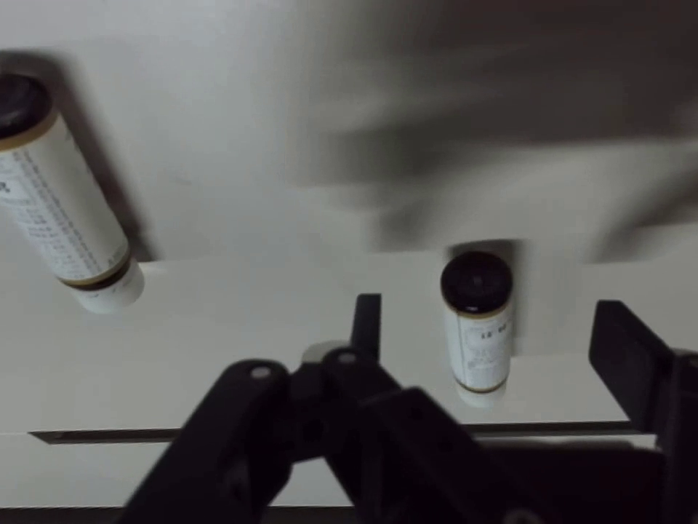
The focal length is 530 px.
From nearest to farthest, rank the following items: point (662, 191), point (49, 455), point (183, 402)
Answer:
point (662, 191), point (183, 402), point (49, 455)

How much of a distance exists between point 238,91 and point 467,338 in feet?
0.349

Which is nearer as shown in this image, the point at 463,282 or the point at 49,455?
the point at 463,282

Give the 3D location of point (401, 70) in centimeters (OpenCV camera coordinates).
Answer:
(1.3, -4.7, 13.1)

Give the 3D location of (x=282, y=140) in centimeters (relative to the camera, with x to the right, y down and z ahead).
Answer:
(-1.8, -3.4, 15.3)

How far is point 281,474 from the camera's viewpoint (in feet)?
0.387

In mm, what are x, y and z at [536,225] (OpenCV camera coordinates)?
(61, -12, 168)

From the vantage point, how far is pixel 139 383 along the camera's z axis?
0.939 feet

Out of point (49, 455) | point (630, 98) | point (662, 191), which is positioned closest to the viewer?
point (630, 98)

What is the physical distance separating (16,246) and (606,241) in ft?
0.682

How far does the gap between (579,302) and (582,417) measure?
11.0 cm

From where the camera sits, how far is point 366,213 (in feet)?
0.564

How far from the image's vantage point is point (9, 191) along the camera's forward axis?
0.473ft

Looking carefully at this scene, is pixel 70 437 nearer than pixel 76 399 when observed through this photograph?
No

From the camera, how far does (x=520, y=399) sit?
26.5 centimetres

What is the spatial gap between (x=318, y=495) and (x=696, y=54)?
0.412 metres

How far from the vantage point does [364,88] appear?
0.449ft

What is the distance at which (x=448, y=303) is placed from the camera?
6.82 inches

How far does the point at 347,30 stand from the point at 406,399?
0.278 feet

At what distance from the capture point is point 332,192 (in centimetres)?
16.6

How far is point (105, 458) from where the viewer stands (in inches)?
15.50

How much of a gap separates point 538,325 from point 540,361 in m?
0.030

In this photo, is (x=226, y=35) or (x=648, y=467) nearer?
(x=648, y=467)
